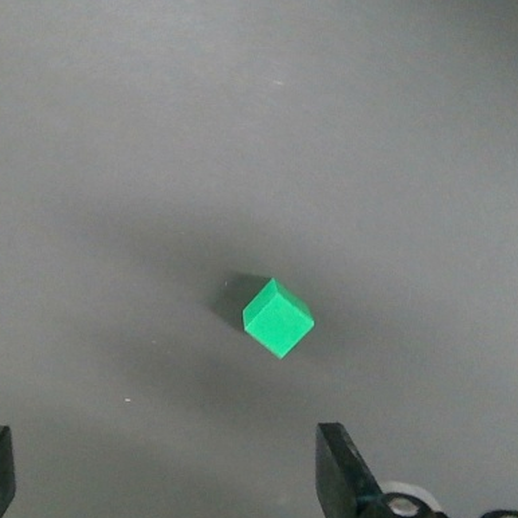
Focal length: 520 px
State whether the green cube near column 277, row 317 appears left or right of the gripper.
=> Right
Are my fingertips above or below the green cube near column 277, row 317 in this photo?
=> Below
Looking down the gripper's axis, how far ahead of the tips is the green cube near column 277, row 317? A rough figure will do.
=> 199 mm
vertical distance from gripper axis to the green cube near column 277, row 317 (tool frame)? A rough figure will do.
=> Up: 6 mm
